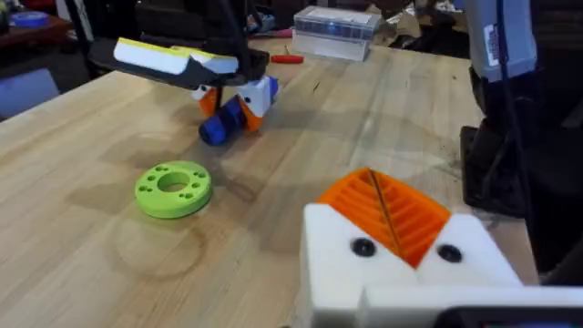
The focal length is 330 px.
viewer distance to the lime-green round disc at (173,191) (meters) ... 0.41
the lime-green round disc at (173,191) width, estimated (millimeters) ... 88
